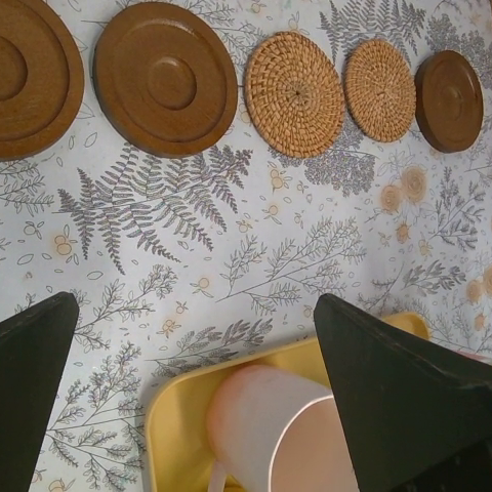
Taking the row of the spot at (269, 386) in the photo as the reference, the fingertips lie above it.
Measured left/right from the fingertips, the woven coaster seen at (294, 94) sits 3.2 in right.
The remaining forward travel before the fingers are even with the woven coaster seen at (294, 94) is 9.4 in.
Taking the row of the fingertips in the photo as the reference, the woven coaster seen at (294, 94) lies above it.
